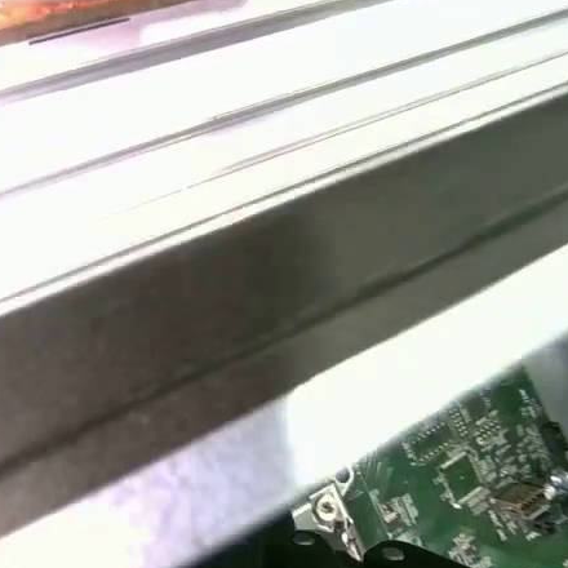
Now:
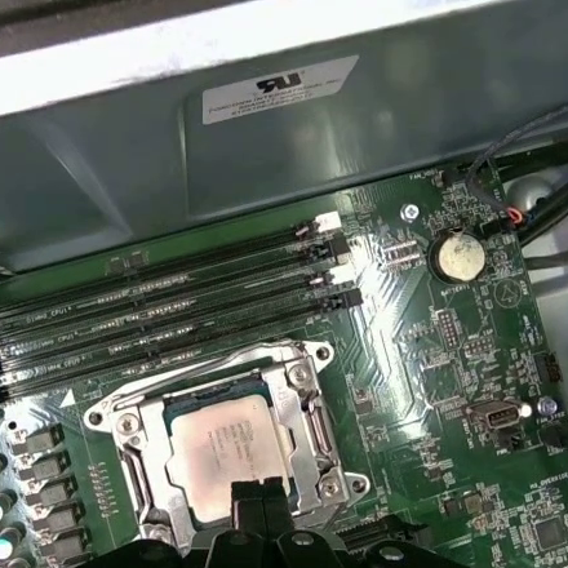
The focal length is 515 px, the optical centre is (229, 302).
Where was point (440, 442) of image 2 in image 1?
[474, 541]
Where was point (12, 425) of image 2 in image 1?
out of view
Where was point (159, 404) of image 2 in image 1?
out of view
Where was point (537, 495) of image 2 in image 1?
out of view
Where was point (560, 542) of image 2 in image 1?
out of view
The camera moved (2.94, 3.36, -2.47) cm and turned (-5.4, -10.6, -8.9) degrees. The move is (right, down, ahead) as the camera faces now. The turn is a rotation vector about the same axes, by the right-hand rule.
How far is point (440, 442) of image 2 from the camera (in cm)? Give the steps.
In image 1: (474, 541)
Lens distortion: small
Corrected for the turn = (474, 541) rotated by (5.4, 10.6, 8.9) degrees = (548, 550)
Disparity in x = 548 − 440 = 108 px
Pixels from centre = 548 − 229 = 319 px
Depth = (focal length × move right − pixels from centre × move ahead) ÷ disparity = (515 × 2.94 − 319 × (-2.47)) ÷ 108 = (1514.1 − (-787.93)) ÷ 108 = 2302.03 ÷ 108 = 21.3 cm
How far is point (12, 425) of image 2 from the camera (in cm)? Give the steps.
In image 1: out of view, so can't triangulate
Estimated depth ≈ 19.9 cm
